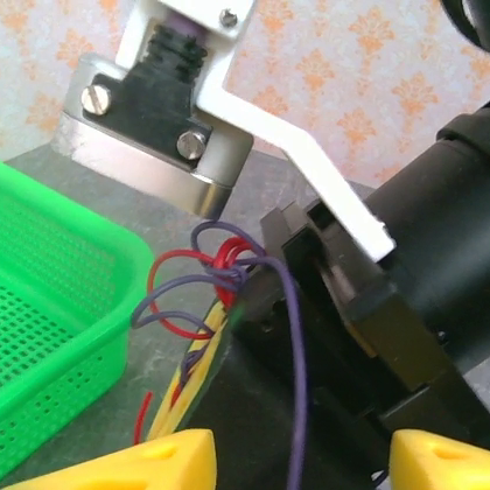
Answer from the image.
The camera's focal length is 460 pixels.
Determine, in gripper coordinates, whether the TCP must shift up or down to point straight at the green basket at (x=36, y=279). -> It's down.
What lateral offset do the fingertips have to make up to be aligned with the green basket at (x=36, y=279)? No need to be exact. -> It comes to 23 cm to the left.
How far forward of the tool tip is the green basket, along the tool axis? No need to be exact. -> Something like 28 cm.
